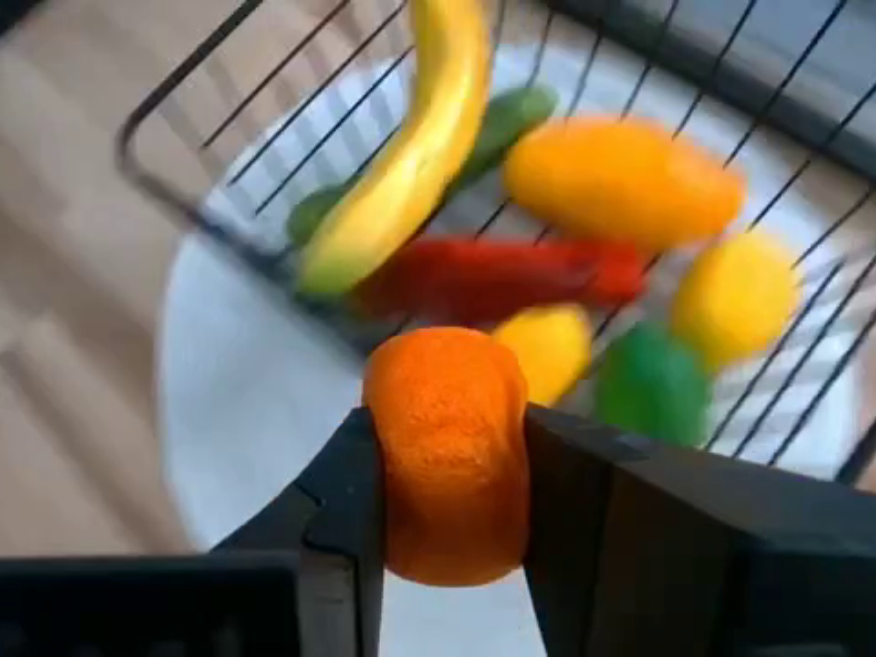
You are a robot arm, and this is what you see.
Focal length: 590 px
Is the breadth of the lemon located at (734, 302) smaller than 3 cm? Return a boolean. false
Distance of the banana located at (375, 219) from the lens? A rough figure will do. 27 cm
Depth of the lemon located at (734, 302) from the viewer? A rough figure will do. 27 cm
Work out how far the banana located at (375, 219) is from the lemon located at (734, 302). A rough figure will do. 17 cm
